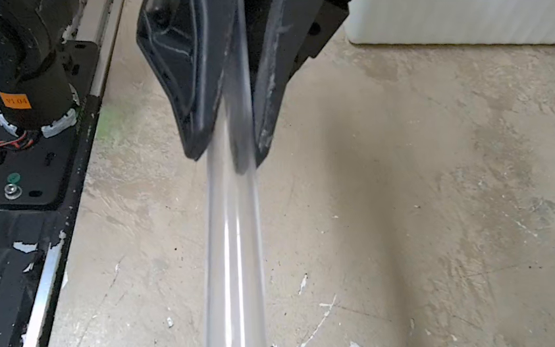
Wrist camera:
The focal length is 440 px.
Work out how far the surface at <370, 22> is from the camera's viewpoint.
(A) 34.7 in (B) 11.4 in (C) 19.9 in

C

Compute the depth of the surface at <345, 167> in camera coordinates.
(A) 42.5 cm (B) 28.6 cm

A

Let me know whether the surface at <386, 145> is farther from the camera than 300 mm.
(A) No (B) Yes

B

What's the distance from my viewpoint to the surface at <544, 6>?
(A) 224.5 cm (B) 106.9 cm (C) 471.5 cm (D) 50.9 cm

D

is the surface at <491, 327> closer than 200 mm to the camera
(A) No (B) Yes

A

